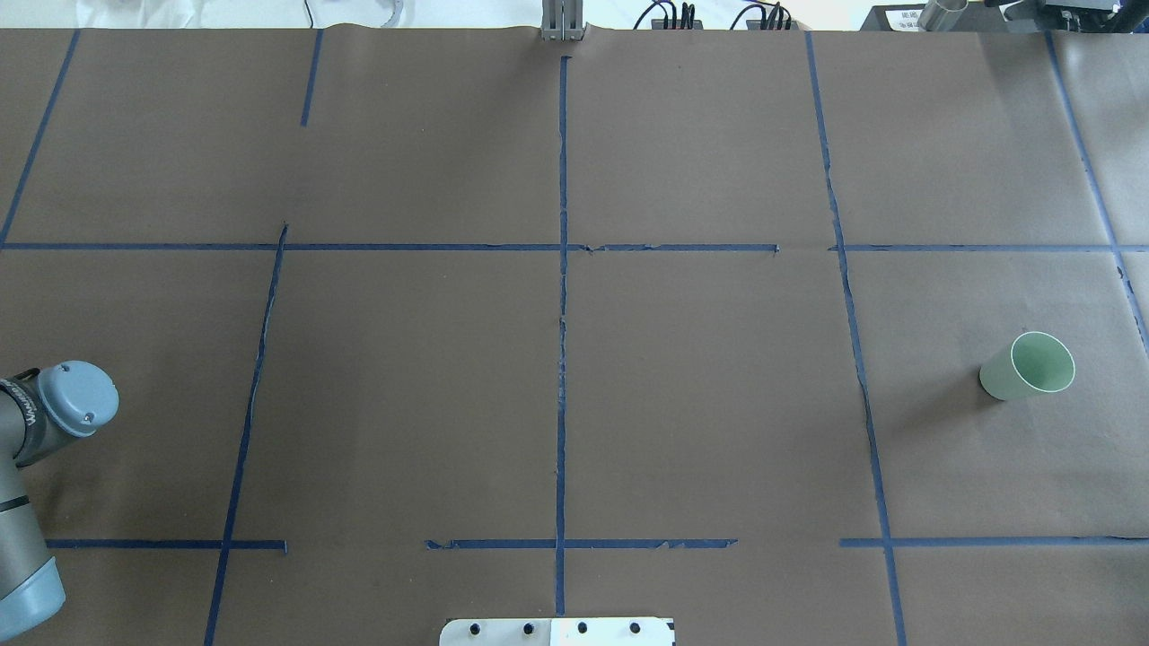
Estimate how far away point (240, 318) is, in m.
0.86
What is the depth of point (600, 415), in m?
0.82
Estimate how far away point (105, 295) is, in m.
0.86
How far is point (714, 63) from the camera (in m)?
1.02
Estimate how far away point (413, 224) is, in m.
0.91
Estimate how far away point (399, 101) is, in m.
0.98
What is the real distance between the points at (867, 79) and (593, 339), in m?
0.63
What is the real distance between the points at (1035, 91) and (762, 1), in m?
0.48
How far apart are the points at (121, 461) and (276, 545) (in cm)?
23.2
